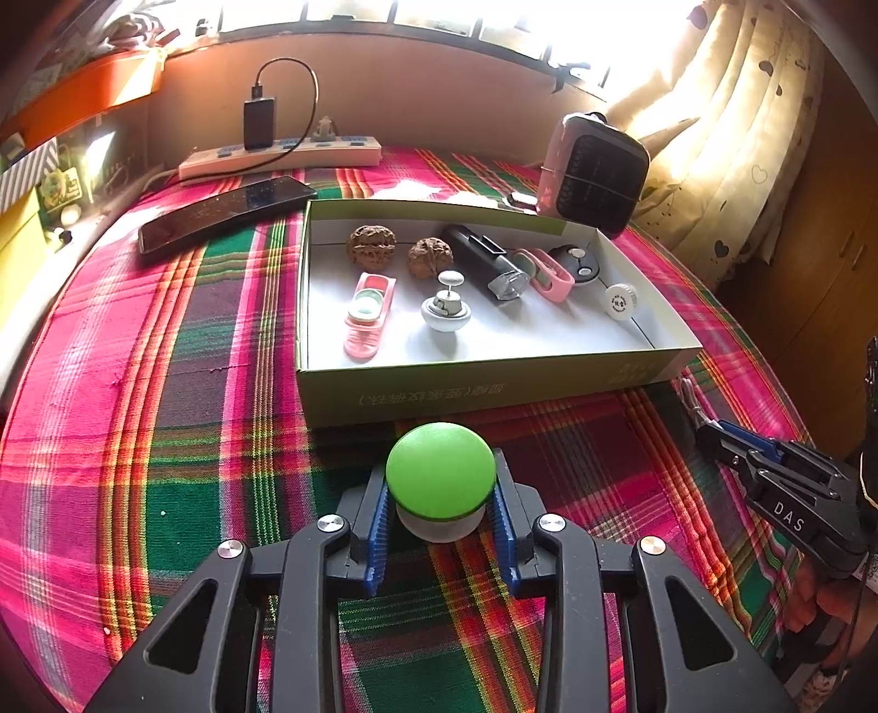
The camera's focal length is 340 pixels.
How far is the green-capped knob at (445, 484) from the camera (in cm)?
10.4
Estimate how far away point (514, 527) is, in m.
0.08
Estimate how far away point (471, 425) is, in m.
0.15
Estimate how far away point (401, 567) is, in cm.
10.4
